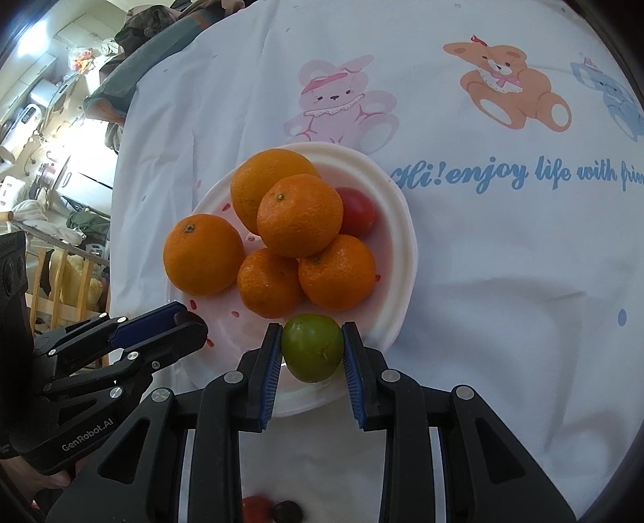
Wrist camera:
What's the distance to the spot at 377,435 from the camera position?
~11.3 centimeters.
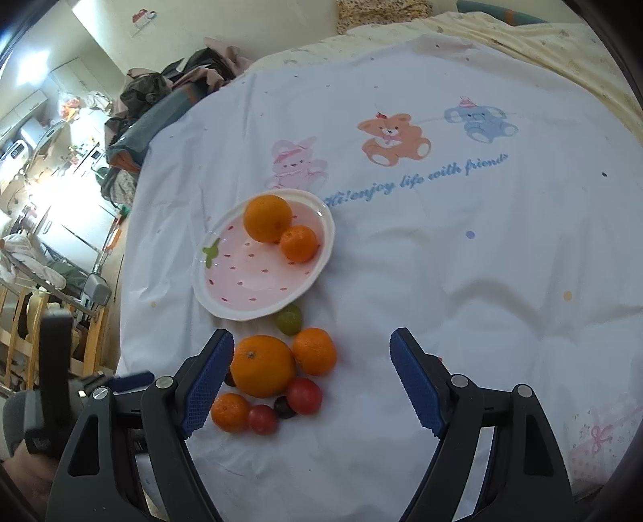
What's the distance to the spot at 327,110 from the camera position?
~42.7 centimeters.
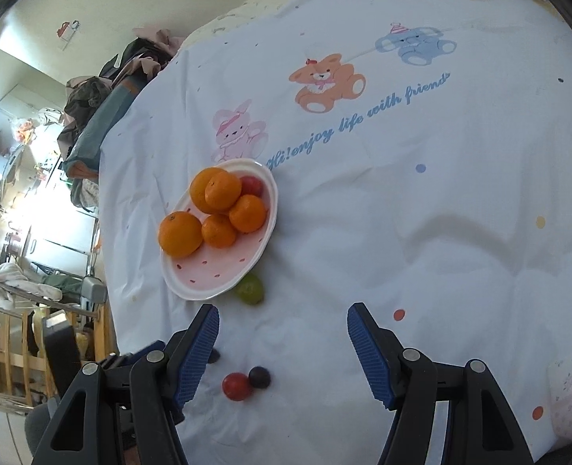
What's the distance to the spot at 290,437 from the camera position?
~15.9 centimeters.
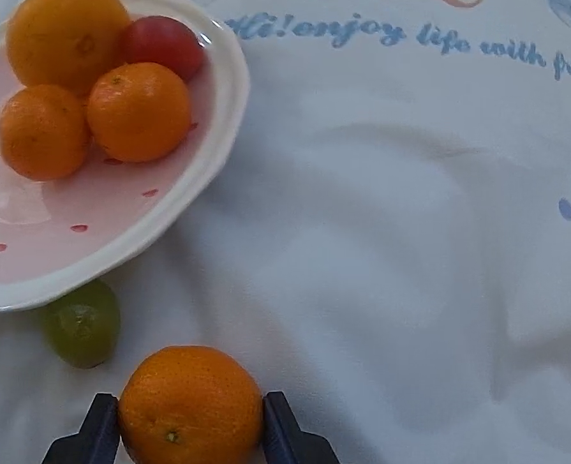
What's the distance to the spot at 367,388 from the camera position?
~12.0 centimeters.
